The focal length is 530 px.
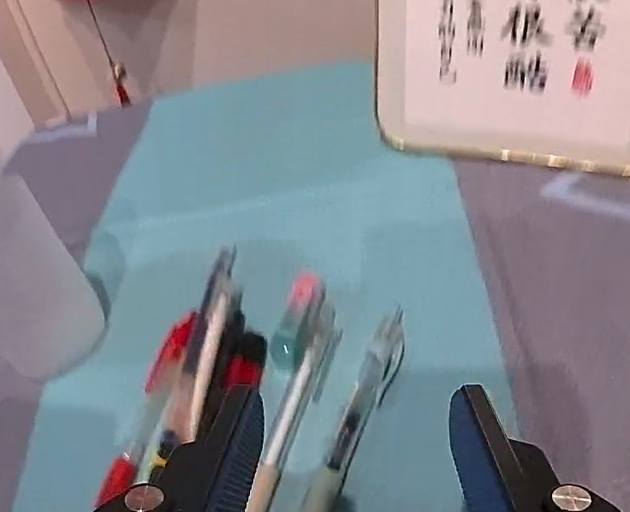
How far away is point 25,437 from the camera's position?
10.00 inches

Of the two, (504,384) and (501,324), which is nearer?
(504,384)

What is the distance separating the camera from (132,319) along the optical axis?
299mm

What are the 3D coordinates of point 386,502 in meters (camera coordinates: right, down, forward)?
(0.028, 0.101, 0.199)

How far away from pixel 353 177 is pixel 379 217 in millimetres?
43

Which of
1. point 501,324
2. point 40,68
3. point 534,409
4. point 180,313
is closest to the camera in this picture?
point 534,409

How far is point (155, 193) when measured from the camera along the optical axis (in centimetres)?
38.0

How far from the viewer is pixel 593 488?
18.0 cm

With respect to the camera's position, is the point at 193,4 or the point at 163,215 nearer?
the point at 163,215

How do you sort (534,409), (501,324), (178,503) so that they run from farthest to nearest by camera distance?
(501,324) → (534,409) → (178,503)

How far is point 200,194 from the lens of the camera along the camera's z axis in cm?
36.5

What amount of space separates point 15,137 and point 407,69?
0.663m

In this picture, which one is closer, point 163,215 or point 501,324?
point 501,324

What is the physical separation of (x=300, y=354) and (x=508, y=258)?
0.403ft

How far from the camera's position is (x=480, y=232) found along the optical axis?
0.949 feet

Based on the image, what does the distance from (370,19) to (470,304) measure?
49.1 cm

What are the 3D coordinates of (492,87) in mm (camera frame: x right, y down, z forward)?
(112, -108, 311)

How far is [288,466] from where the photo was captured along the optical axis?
0.721ft

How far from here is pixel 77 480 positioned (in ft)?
0.756

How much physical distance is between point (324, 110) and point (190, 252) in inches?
6.44

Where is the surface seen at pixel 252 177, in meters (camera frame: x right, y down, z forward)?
(-0.044, -0.055, 0.367)

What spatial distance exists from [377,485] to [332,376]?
6.0 cm

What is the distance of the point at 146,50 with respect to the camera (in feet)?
2.213
